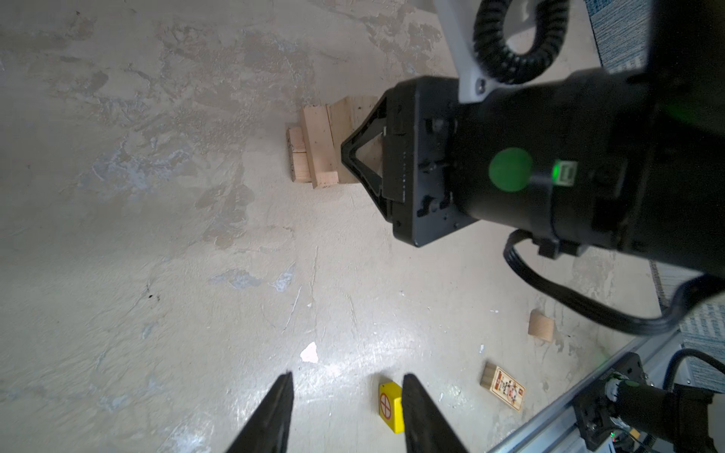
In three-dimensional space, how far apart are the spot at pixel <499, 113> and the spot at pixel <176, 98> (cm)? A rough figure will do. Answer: Roughly 26 centimeters
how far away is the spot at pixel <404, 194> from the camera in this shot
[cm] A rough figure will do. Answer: Roughly 11 centimeters
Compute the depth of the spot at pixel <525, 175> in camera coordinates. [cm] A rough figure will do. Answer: Roughly 9 centimeters
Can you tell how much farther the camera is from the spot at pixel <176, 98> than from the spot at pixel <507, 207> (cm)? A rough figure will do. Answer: Roughly 13 centimeters
